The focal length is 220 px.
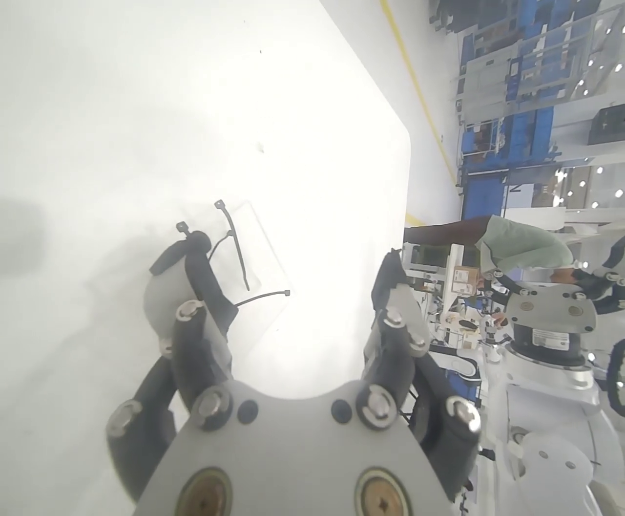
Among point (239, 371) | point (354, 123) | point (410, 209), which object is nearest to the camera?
point (239, 371)

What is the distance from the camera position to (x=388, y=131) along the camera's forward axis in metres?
0.424

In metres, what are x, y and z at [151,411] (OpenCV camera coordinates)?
(-0.050, 0.052, 0.073)

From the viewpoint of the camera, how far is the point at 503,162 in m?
4.306

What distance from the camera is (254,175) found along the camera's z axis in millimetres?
201

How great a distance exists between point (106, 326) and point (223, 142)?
0.493ft

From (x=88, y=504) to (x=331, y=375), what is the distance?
10.90 inches

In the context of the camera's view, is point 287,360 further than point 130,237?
Yes

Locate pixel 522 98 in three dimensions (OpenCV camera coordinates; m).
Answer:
(3.833, -2.728, 3.761)

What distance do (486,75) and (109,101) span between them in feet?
18.892

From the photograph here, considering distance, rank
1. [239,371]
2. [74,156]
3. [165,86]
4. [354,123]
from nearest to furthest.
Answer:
[74,156] < [165,86] < [239,371] < [354,123]

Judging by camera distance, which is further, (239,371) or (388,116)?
(388,116)

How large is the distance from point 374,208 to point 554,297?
262 mm

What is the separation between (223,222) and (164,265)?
0.290 ft

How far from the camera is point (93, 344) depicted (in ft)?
0.411

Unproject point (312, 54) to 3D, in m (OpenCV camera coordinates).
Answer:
(0.014, -0.226, 0.244)

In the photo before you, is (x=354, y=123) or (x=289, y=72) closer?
(x=289, y=72)

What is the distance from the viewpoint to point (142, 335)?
0.144 meters

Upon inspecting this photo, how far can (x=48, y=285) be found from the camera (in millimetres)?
110

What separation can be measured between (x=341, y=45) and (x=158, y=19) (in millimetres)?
239

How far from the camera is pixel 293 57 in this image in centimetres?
22.3

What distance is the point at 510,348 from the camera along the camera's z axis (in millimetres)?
292

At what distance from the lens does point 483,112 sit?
4047mm
